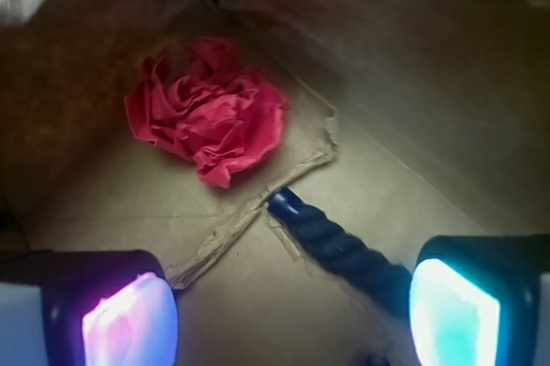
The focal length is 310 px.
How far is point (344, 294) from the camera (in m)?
0.131
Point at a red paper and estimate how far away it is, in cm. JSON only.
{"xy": [219, 117], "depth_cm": 10.9}
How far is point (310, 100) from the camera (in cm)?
14.8
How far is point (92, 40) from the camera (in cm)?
13.1
